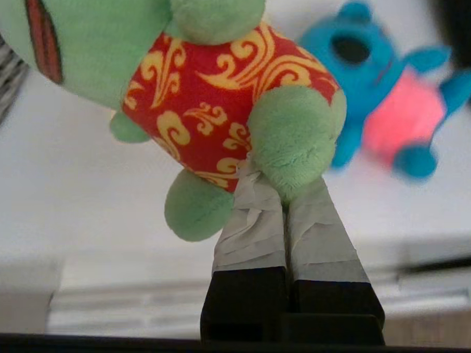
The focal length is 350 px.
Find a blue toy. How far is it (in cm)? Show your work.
Position in the image: (400, 107)
Opposite edges: (336, 167), (394, 50)
Apparent span = sqrt((394 - 336)^2 + (167 - 50)^2) = 131 px
Real span: about 11.5 cm
Depth = focal length * real span / apparent span = 350 * 11.5 / 131 = 30.7 cm
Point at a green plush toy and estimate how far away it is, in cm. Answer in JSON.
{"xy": [159, 47], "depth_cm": 11.9}
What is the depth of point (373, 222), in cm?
33.1
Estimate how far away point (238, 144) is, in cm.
12.9
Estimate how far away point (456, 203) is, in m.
0.352
